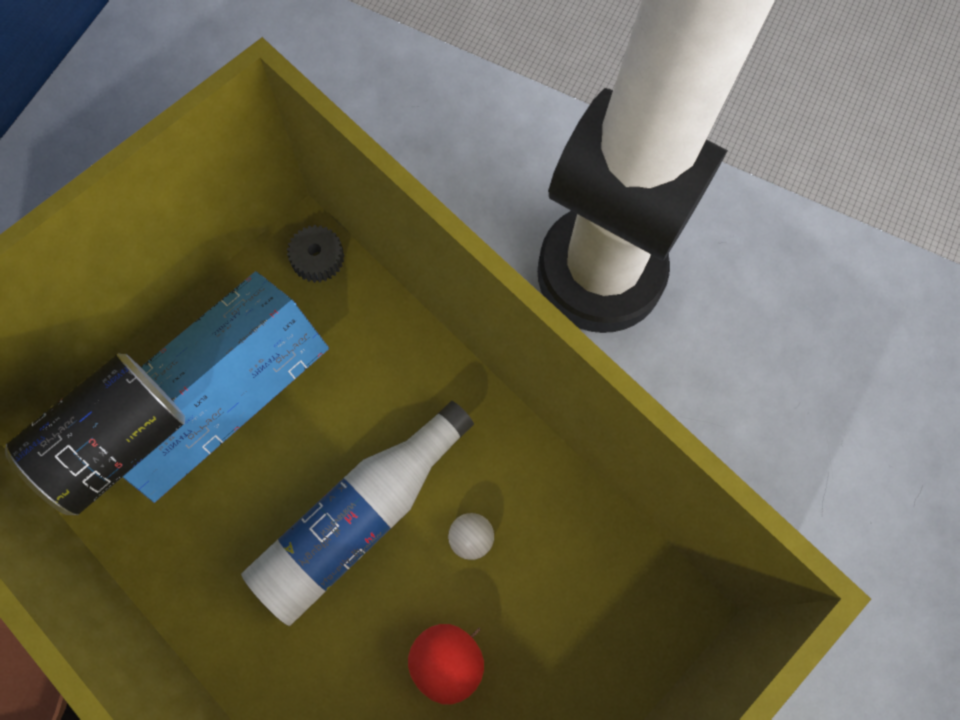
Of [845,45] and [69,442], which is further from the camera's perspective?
[845,45]

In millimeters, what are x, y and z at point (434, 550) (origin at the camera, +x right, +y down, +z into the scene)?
(-41, 170, 770)

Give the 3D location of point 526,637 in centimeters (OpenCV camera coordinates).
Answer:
(4.0, 24.1, 74.8)

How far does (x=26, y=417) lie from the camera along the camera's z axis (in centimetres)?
78.9

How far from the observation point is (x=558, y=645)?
746 millimetres

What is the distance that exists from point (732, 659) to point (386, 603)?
292 millimetres

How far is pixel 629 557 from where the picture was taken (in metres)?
0.770

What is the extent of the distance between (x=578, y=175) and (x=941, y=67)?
1.772 meters

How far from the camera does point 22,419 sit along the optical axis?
0.786 metres

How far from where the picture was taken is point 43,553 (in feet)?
2.148

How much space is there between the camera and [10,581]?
0.558 meters

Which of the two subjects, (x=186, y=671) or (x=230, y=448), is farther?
(x=230, y=448)

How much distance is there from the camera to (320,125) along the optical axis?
67.9cm

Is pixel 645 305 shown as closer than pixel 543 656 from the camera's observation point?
No

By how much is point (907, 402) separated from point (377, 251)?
0.526 m

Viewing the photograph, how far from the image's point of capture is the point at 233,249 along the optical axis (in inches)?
33.32

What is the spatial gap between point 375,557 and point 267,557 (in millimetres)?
99
